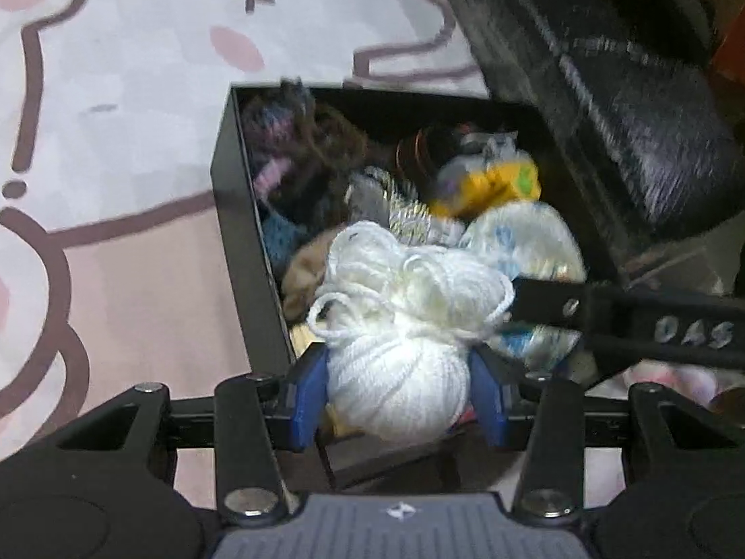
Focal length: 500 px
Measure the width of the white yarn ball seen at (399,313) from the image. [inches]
Best guess: 1.8 inches.

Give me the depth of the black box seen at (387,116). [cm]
The black box seen at (387,116) sits about 26.9 centimeters away.

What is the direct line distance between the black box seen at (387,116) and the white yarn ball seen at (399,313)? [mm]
The distance is about 157 millimeters.

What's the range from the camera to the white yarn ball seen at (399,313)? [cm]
Approximately 13.8 centimeters.

